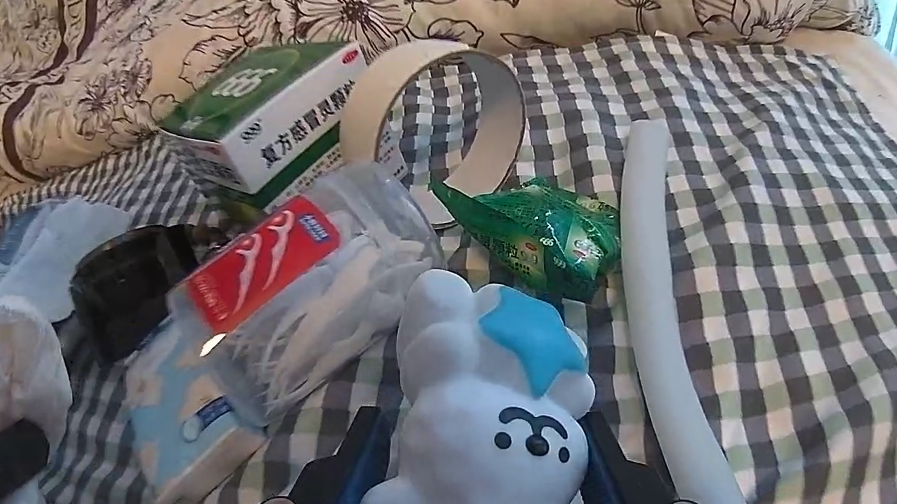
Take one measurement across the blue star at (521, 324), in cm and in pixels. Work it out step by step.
Real span ≈ 2.2 cm
Endpoints: (500, 296), (559, 372)
Apparent span = √((559 - 500)² + (372 - 296)²) = 96 px
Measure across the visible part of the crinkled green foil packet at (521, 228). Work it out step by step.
Real span ≈ 6.8 cm
Endpoints: (438, 198), (616, 263)
Apparent span = √((616 - 438)² + (263 - 198)²) = 189 px
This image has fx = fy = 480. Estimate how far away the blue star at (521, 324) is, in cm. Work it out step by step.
Depth = focal length · real span / apparent span = 480 · 2.2 / 96 = 11.0 cm
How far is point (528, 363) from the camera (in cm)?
10.0
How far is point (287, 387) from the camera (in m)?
0.147
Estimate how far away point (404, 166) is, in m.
0.230
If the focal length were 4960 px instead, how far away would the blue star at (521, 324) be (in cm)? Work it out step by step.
Depth = focal length · real span / apparent span = 4960 · 2.2 / 96 = 113.7 cm
